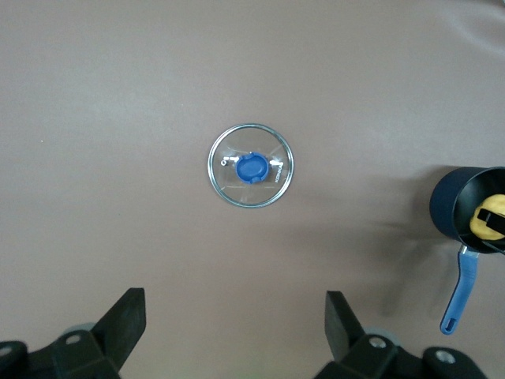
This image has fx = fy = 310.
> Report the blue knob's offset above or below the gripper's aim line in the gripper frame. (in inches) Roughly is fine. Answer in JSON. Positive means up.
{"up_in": 3}
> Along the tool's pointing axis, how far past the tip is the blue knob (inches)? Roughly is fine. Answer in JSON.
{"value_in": 16}
